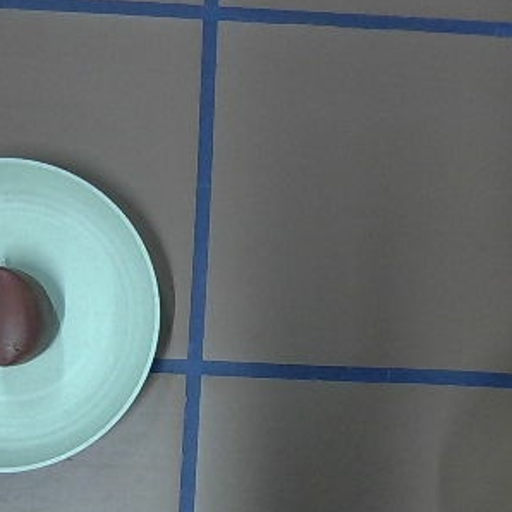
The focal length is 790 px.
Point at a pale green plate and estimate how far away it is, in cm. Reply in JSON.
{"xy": [23, 215], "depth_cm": 53.3}
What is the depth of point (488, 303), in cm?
54.0
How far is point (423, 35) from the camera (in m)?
0.55
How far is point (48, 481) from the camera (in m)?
0.53
